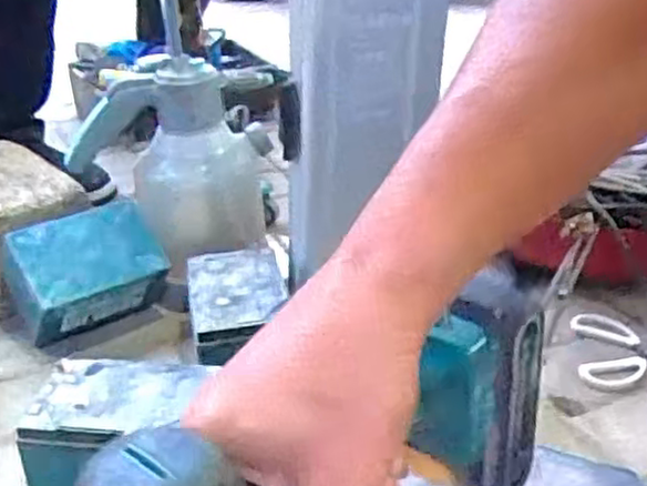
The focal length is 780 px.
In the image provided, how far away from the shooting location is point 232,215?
0.92m

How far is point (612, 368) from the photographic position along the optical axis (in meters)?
0.81

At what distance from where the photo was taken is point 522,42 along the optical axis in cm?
27.7

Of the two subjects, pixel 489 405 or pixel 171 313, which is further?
pixel 171 313

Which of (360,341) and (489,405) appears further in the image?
(489,405)

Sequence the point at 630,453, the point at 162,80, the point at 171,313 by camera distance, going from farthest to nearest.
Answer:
the point at 171,313 > the point at 162,80 > the point at 630,453

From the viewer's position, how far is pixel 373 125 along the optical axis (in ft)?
2.45

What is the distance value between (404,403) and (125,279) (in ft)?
2.01

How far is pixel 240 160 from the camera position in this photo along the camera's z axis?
2.848 feet

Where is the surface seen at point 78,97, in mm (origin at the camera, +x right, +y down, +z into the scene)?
(-475, -280, 1512)

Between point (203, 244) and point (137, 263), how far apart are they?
111mm

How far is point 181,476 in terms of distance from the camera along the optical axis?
218mm

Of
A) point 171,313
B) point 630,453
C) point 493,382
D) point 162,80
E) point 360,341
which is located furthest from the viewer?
point 171,313

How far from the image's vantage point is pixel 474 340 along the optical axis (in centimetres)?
31.0

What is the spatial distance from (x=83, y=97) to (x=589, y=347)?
106.4 centimetres

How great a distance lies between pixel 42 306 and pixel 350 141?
1.144 ft

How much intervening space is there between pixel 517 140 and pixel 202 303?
1.740 ft

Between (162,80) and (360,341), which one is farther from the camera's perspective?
(162,80)

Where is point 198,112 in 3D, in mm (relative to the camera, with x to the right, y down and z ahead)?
(-135, -140, 849)

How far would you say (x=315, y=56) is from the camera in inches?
28.23

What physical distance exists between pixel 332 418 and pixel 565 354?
0.64m

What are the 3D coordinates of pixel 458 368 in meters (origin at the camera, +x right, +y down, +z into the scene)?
(0.054, 0.050, 0.310)

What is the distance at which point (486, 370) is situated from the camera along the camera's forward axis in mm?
314
